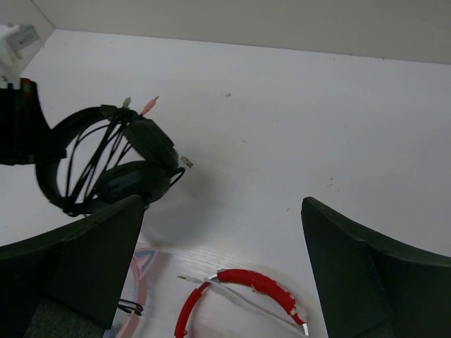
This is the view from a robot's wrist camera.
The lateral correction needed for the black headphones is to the left.
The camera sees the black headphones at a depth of 33 cm.
